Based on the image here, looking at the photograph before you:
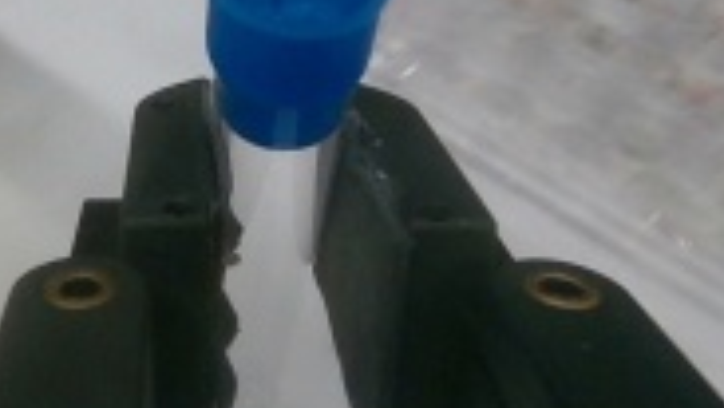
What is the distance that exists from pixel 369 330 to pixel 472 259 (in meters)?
0.01

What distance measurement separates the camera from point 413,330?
80mm

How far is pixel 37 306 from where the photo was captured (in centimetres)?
6.6

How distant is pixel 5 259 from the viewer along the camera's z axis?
0.23 meters

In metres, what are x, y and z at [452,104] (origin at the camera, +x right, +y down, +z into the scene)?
(0.028, -0.032, 0.287)

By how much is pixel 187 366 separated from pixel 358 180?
0.02 meters

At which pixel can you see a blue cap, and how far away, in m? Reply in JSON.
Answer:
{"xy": [294, 9], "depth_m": 0.068}

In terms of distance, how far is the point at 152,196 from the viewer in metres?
0.08

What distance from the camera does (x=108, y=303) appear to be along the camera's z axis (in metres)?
0.07

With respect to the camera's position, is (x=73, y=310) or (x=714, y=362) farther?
(x=714, y=362)

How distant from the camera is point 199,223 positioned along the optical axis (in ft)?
0.24

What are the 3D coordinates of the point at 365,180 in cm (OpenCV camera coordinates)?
(0.0, -0.2, 8.6)

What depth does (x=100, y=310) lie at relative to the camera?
0.07 m

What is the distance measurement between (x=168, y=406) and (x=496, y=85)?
0.707 ft

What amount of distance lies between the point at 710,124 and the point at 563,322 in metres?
0.19

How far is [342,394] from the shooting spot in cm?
23.1

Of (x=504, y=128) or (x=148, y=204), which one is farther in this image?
(x=504, y=128)
